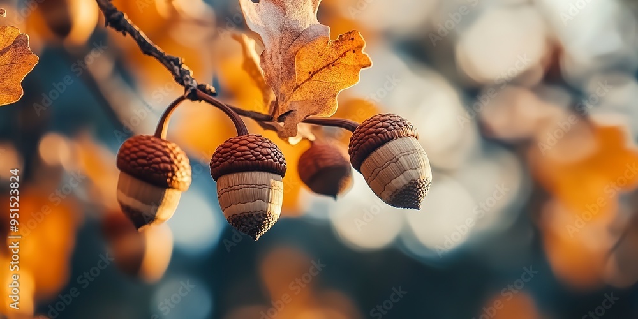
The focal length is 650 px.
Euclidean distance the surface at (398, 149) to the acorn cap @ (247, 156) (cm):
4
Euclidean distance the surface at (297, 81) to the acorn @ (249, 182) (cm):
3
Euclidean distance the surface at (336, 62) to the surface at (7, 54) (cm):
9
